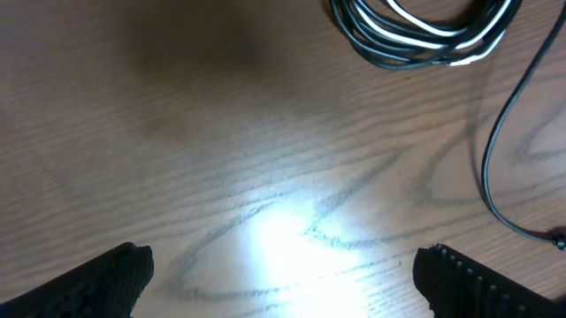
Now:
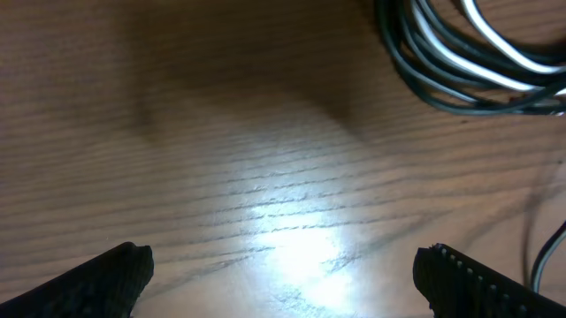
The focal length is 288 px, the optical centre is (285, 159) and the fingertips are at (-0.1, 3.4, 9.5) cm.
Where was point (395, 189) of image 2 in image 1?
[371, 133]
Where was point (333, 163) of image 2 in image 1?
[323, 121]
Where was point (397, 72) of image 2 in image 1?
[355, 50]
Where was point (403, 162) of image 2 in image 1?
[372, 112]
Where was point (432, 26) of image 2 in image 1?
[371, 17]
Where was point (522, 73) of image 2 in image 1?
[433, 38]
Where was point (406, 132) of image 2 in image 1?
[370, 90]
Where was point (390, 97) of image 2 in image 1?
[354, 68]
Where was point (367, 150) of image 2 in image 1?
[345, 107]
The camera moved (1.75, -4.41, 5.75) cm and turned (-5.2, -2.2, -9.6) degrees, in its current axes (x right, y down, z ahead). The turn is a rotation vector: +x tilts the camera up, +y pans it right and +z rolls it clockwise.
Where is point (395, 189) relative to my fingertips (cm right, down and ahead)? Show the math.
Same point in image 1: (371, 133)
Lens distortion: small
Without the rotation = (371, 133) rotated by (5.2, 2.2, 9.6) degrees = (390, 122)
Shift in y = 122 - 189 = -67 px
Pixels from centre = 122 - 159 = -37 px
Depth = (focal length · move down - pixels from centre · move ahead) / shift = (288 · (-4.41) - (-37) · 5.75) / (-67) = (-1270.08 - (-212.75)) / (-67) = -1057.33 / (-67) = 15.8 cm
Right of the camera = (x - centre x) · depth / focal length = (395 - 285) · 15.8 / 288 = 6.0 cm
Down from the camera = (y - centre y) · depth / focal length = (189 - 159) · 15.8 / 288 = 1.6 cm
From the fingertips = (right, down, depth) - fingertips = (6.0, 1.6, 15.8) - (-0.1, 3.4, 9.5) = (6.1, -1.8, 6.3) cm
Between the fingers? no
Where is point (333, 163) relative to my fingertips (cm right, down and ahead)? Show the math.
Same point in image 1: (323, 121)
Lens distortion: small
Without the rotation = (323, 121) rotated by (5.2, 2.2, 9.6) degrees = (343, 102)
Shift in y = 102 - 163 = -61 px
Pixels from centre = 102 - 159 = -57 px
Depth = (focal length · move down - pixels from centre · move ahead) / shift = (288 · (-4.41) - (-57) · 5.75) / (-61) = (-1270.08 - (-327.75)) / (-61) = -942.33 / (-61) = 15.4 cm
Right of the camera = (x - centre x) · depth / focal length = (333 - 285) · 15.4 / 288 = 2.6 cm
Down from the camera = (y - centre y) · depth / focal length = (163 - 159) · 15.4 / 288 = 0.2 cm
From the fingertips = (right, down, depth) - fingertips = (2.6, 0.2, 15.4) - (-0.1, 3.4, 9.5) = (2.7, -3.2, 5.9) cm
Between the fingers? no
